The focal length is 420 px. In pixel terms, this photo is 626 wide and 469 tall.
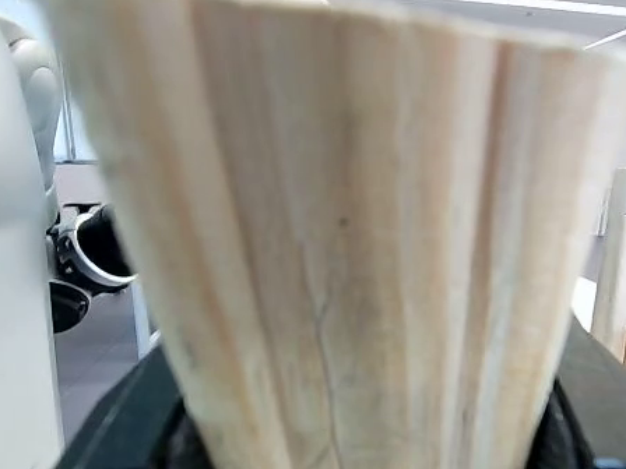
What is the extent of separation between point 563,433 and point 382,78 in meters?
0.047

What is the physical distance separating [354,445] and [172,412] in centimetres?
2.4

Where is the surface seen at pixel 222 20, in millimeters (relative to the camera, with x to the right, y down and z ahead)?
(-8, -19, 41)

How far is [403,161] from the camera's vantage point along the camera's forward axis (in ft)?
0.143

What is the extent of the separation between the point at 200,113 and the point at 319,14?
1.5 cm

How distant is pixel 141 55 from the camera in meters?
0.043

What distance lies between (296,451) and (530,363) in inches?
1.32

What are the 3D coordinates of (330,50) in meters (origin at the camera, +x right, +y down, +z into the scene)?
(0.002, -0.017, 0.041)

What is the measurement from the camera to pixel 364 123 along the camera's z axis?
0.140 ft

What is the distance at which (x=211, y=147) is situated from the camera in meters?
0.045

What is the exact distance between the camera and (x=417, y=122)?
4.2 centimetres

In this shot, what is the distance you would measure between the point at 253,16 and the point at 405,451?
0.055 metres

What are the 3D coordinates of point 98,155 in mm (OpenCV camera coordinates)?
(-23, -9, 50)

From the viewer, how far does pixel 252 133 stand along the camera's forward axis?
0.144ft

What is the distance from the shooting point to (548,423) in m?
0.052

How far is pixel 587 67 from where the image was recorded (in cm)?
4.1

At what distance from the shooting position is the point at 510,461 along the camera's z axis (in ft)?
0.183
